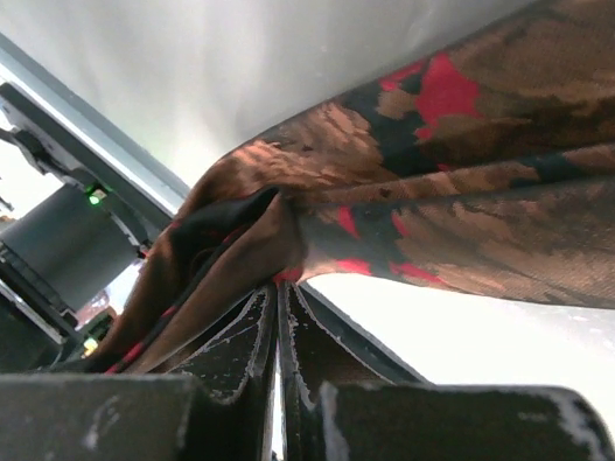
* **range to the point at (236, 95):** 5.3 inches
* **depth order the point at (161, 196) vs the point at (340, 256) - farther:** the point at (161, 196)
* **d_depth(the point at (207, 308), the point at (295, 347)):** 1.5 inches
* **the point at (207, 308) to the point at (295, 347) dist:** 1.8 inches
* **lens-to-point at (326, 77) distance:** 4.2 inches
* **the point at (528, 356) distance to camera:** 5.4 inches
